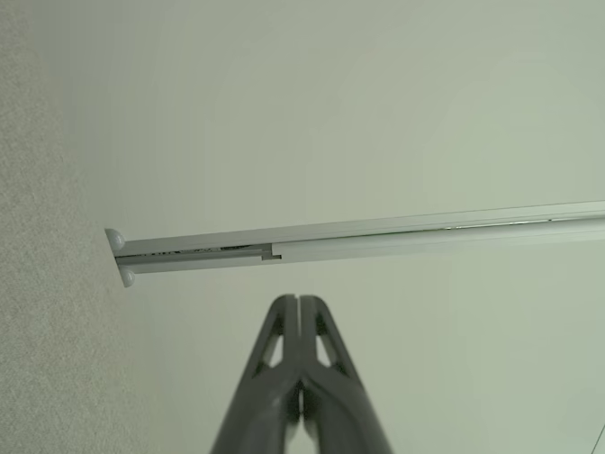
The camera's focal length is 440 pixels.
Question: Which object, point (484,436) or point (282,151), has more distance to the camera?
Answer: point (484,436)

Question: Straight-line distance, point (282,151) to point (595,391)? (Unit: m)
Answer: about 0.930 m

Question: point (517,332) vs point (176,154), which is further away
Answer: point (517,332)

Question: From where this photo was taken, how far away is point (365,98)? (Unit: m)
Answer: about 0.680 m

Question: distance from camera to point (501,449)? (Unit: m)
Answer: about 1.049 m

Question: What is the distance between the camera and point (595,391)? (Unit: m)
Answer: about 0.986 m

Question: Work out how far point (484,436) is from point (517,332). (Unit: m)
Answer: about 0.319 m

